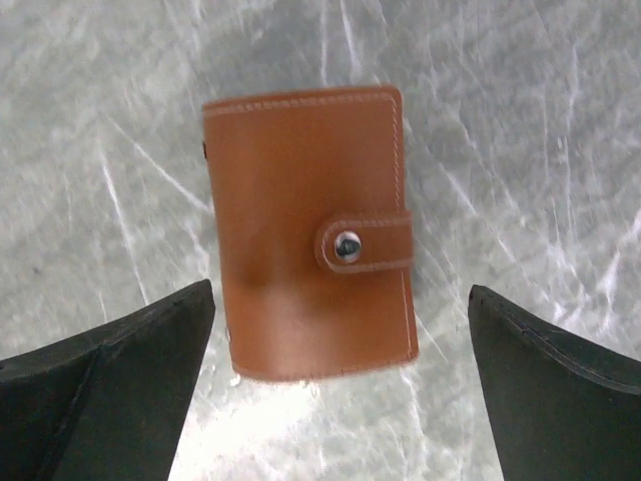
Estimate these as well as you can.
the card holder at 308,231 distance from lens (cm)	15.0
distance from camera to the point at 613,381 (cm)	6.4
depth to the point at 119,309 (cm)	19.0
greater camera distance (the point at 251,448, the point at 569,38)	point at 251,448
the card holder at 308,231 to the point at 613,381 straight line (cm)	10.2
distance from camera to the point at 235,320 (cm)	16.7
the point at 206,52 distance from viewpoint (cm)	16.8
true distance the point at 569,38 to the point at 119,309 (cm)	21.5
